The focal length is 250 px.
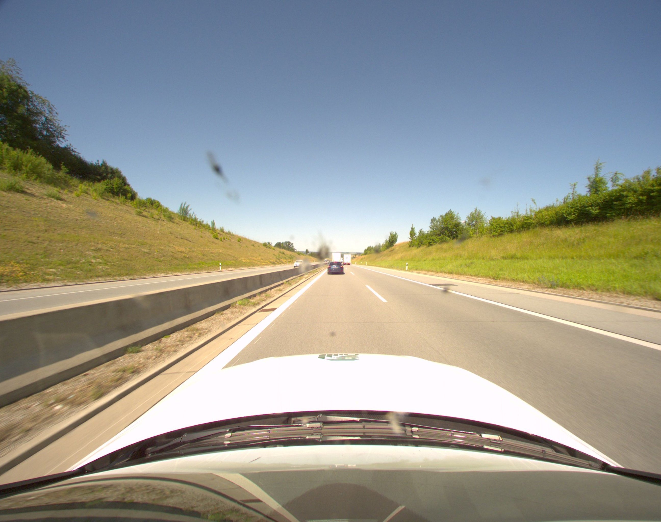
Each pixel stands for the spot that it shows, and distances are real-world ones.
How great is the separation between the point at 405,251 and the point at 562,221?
41.6 metres

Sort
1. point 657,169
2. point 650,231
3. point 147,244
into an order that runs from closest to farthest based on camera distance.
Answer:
point 650,231 → point 657,169 → point 147,244

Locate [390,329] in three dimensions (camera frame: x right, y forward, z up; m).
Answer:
(1.21, 5.45, -1.52)

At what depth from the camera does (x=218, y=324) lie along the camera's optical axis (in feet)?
19.5

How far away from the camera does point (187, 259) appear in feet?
113

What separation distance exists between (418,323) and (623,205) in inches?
780

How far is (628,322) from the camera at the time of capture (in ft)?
19.0

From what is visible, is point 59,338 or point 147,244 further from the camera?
point 147,244

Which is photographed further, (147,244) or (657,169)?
(147,244)

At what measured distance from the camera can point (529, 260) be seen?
56.0 feet

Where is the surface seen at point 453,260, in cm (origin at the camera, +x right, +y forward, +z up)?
(1333, 2797, -12)

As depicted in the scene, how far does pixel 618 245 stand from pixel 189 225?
73.3 meters

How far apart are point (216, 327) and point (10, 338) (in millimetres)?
3165

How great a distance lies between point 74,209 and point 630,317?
157ft

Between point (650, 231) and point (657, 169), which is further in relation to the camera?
point (657, 169)

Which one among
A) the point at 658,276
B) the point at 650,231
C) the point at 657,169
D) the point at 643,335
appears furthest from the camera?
the point at 657,169

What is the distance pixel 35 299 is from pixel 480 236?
38.3 metres

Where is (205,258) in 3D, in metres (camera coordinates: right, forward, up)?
(-21.18, 40.49, 0.26)

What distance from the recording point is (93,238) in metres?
25.2

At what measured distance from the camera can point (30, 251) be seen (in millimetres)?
17511

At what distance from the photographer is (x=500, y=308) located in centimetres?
759

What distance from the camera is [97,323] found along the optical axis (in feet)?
12.2

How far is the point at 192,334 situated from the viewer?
5.13m
